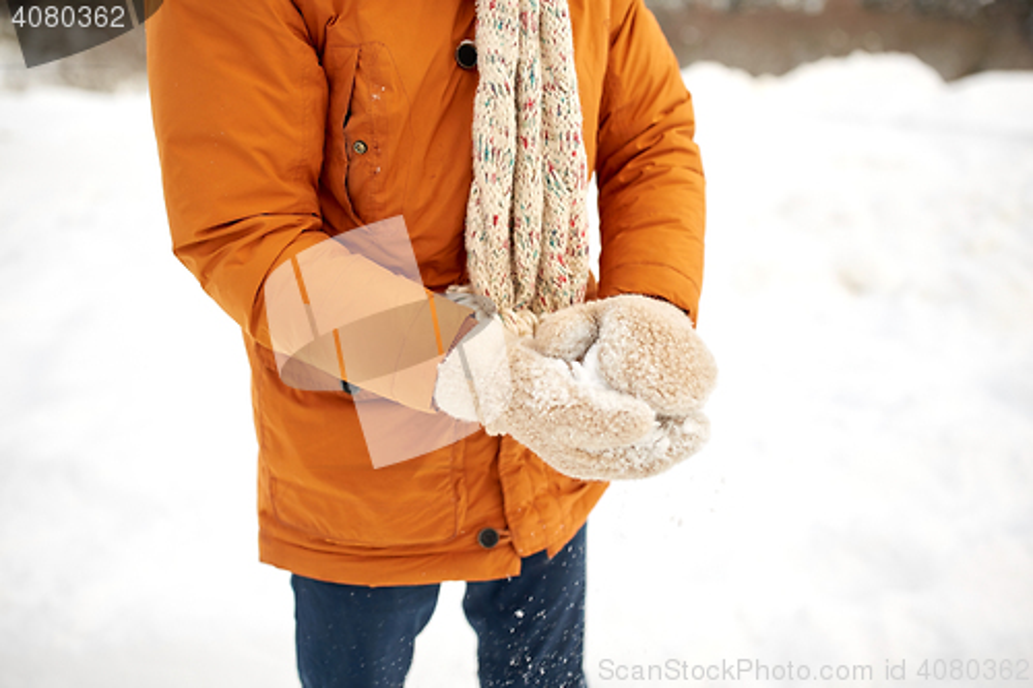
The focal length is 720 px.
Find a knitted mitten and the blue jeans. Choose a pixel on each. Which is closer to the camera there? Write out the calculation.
Knitted mitten: at (534, 395), depth ≈ 73.0 cm
Blue jeans: at (492, 608), depth ≈ 106.8 cm
Compare the depths: 73.0 < 106.8
Closer: knitted mitten
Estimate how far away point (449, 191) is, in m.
0.84
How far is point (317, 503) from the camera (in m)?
0.93
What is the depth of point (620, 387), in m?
0.73
